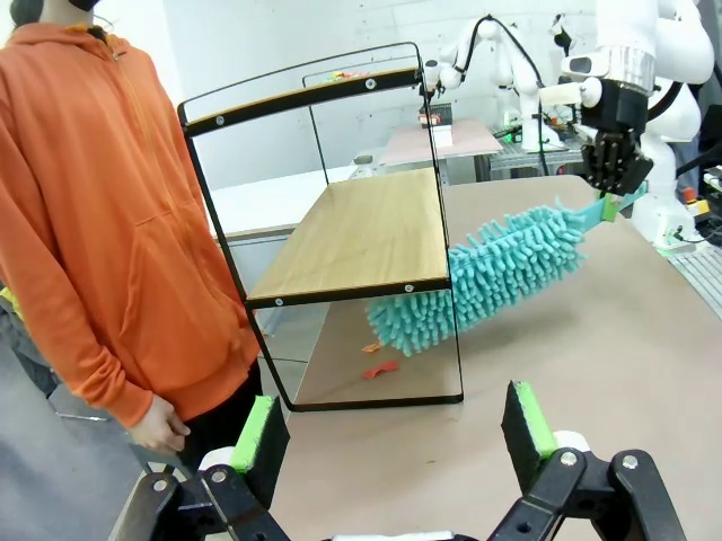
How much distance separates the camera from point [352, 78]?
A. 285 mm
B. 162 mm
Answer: A
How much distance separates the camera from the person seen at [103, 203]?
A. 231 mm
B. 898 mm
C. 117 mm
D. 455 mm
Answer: D
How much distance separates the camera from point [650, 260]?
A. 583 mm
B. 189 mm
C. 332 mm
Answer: A
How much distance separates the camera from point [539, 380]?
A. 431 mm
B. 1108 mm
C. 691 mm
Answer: A
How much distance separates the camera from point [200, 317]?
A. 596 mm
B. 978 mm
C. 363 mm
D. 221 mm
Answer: A
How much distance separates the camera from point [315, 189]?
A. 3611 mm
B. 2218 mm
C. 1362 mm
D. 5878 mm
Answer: C
